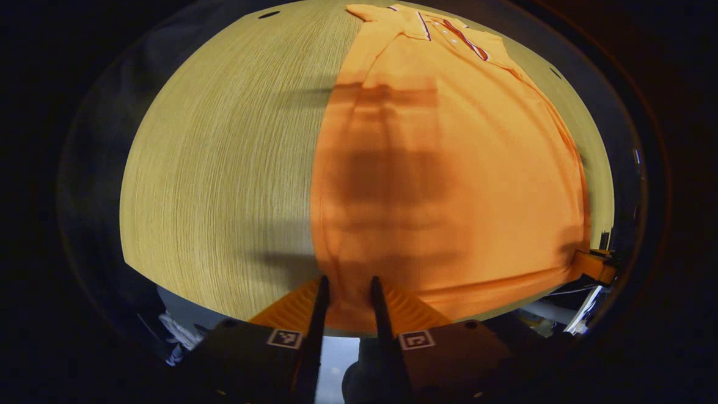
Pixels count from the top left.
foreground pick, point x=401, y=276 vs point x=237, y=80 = point x=401, y=276
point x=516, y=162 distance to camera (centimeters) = 14.5
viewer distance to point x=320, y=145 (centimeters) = 15.4
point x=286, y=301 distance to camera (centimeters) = 9.5
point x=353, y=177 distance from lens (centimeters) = 14.9
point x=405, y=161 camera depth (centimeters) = 14.8
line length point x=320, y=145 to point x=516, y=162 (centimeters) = 19.0
